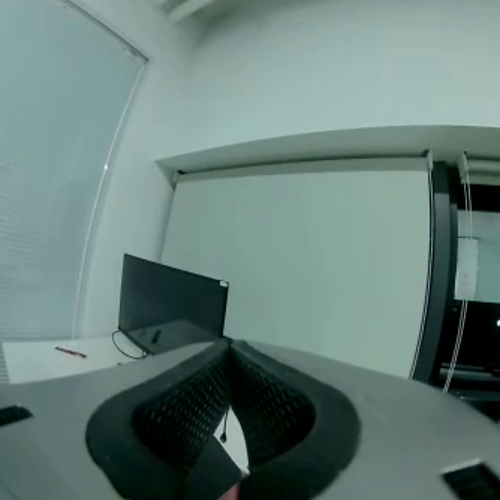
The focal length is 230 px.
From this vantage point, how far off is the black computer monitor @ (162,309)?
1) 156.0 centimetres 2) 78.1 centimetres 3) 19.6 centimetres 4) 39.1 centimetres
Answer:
2
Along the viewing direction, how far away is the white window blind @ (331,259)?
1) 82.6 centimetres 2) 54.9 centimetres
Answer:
1
